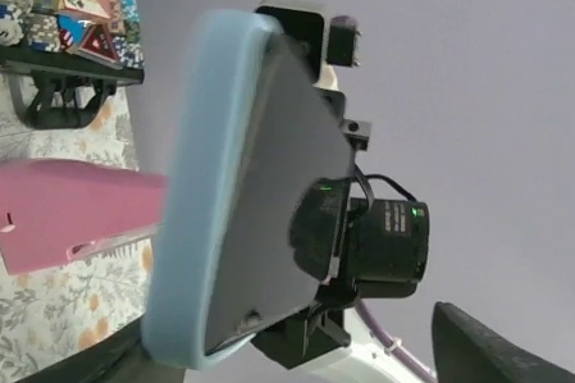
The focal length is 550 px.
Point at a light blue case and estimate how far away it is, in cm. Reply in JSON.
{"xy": [228, 48], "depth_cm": 10.8}
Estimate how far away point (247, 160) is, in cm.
11.4
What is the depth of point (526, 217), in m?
0.837
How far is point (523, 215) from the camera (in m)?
0.838
